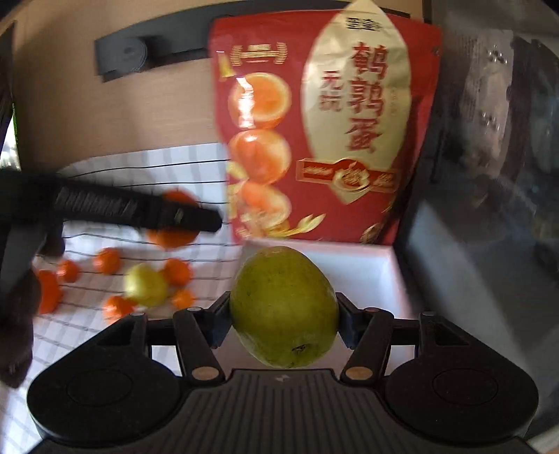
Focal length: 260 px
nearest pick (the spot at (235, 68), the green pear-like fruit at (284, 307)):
green pear-like fruit at (284, 307)
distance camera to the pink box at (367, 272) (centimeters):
34.3
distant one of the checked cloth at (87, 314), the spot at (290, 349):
checked cloth at (87, 314)
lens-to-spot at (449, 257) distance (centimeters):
25.2
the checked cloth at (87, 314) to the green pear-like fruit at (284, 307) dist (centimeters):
37.3
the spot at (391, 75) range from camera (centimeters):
22.4
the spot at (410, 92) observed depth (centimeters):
23.1
